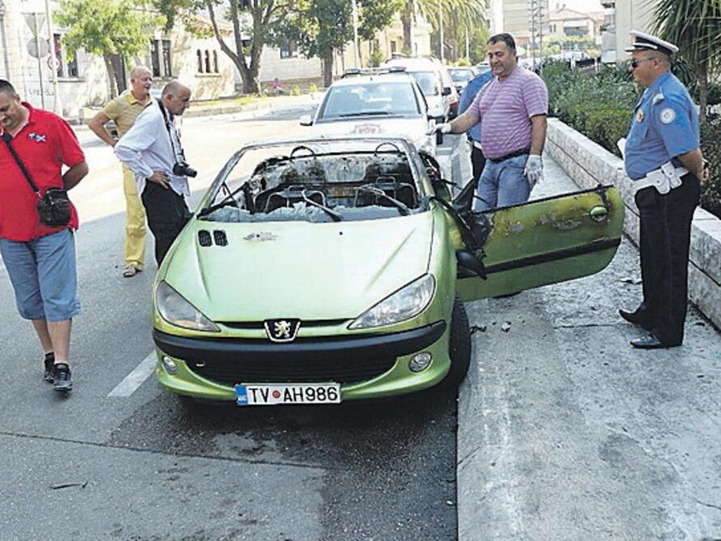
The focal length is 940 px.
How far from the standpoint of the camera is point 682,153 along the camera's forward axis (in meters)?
5.06

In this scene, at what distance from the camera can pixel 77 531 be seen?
155 inches

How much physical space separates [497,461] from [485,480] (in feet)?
0.54

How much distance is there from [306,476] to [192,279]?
1.27 m

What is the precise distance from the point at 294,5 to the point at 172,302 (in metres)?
46.7

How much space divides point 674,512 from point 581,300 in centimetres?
314

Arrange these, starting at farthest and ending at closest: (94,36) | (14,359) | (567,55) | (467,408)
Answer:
(567,55) → (94,36) → (14,359) → (467,408)

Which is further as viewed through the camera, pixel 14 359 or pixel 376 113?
pixel 376 113

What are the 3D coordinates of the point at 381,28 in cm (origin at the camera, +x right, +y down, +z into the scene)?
(119, -1399, 5430)

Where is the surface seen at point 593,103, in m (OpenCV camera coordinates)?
(3.64, -2.61, 14.76)

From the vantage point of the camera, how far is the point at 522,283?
5867 millimetres

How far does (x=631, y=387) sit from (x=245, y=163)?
7.31m

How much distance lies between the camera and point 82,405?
543cm

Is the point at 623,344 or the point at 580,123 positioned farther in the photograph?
the point at 580,123

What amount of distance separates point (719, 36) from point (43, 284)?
6345 millimetres

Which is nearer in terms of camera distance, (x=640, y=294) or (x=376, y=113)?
(x=640, y=294)

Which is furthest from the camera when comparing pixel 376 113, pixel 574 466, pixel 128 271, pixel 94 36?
pixel 94 36

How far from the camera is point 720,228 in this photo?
235 inches

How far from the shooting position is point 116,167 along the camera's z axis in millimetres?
18696

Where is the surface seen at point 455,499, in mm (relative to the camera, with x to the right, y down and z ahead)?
(412, 998, 4100)

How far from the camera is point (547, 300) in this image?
21.7ft

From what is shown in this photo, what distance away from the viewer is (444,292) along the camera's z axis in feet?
16.0

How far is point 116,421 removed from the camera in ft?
16.9
